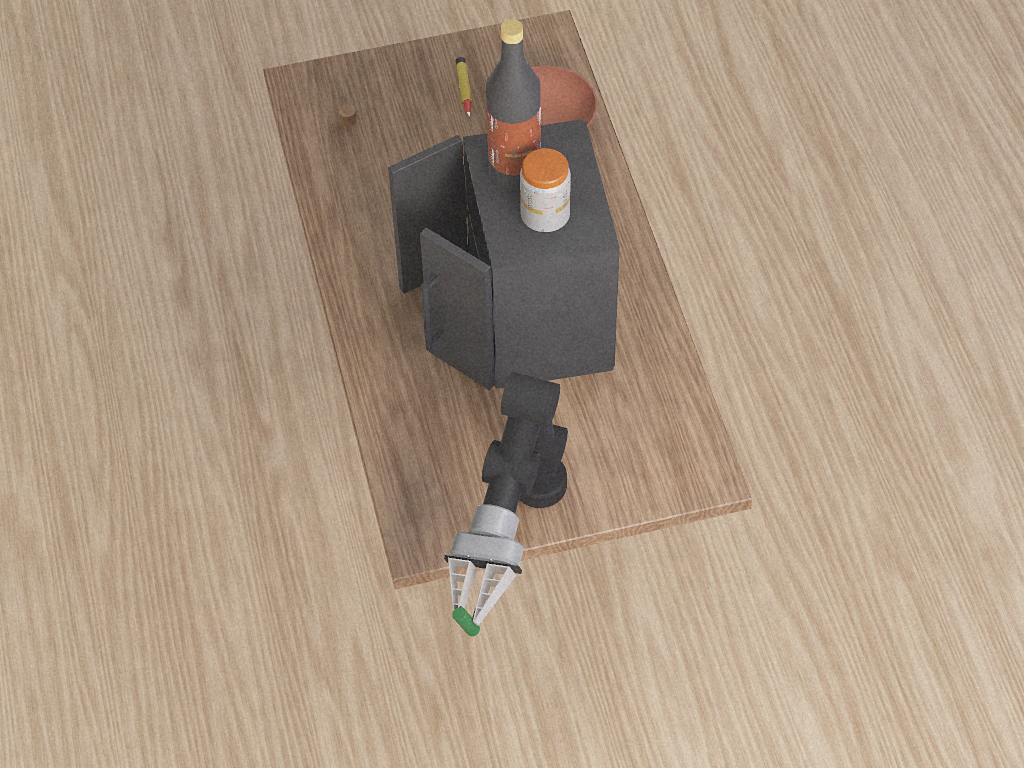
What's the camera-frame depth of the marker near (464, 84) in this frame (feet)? 12.0 ft.
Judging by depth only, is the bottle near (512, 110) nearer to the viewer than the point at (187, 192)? yes
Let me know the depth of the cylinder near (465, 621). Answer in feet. Roughly 9.6 ft.
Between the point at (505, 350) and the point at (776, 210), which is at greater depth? The point at (776, 210) is further away.
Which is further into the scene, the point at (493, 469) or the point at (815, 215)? The point at (815, 215), I'd say.
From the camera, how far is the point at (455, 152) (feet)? Approximately 10.6 ft.
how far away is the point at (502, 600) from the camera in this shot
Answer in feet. Somewhere near 13.0 ft.
